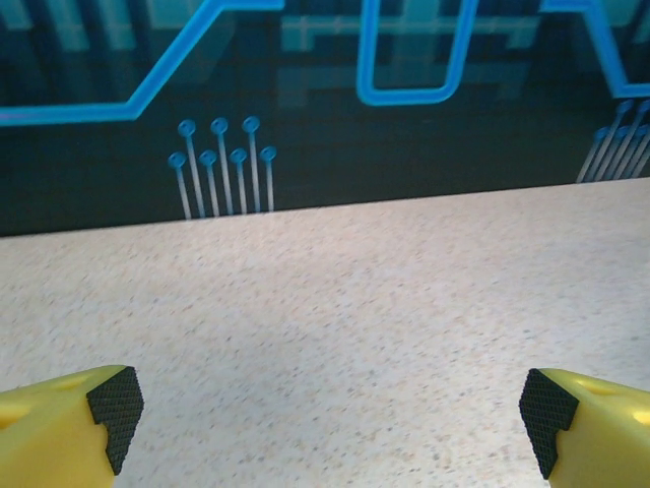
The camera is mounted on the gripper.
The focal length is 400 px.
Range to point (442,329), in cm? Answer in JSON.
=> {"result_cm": 39.7}
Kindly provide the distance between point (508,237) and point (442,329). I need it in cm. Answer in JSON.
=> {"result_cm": 20.0}
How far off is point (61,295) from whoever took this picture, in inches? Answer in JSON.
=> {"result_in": 16.3}
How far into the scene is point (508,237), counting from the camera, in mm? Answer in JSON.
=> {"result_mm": 521}
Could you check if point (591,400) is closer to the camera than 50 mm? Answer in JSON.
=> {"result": false}
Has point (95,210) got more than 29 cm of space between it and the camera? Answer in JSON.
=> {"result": true}
